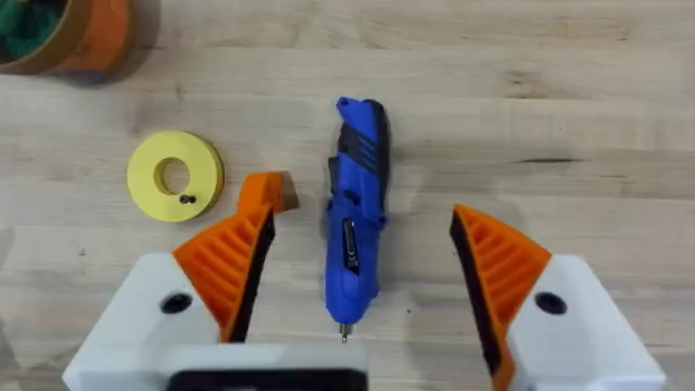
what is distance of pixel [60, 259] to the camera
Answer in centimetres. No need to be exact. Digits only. 40
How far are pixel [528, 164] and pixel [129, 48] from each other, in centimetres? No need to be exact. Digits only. 40
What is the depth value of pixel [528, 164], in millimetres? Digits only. 377
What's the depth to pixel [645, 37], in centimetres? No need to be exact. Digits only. 37
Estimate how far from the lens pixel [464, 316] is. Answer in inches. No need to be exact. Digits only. 15
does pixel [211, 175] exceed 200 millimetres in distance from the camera yes
